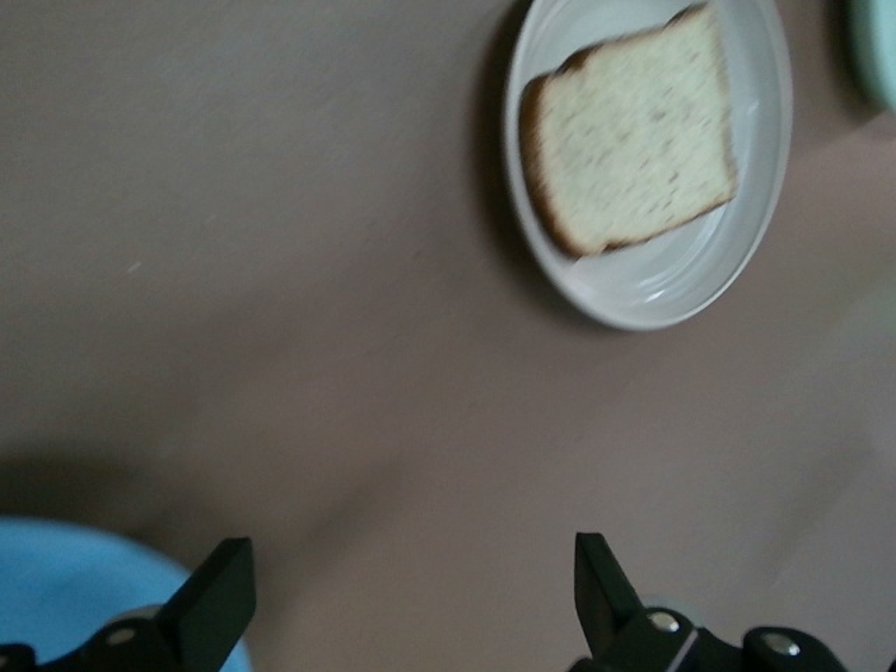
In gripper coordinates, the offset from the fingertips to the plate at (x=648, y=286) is 0.122 m to the right, 0.081 m up and 0.152 m forward.
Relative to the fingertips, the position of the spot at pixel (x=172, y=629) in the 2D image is lower.
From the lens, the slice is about 0.274 m away.
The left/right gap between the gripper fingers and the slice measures 0.097 m to the right.
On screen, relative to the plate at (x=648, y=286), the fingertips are lower.
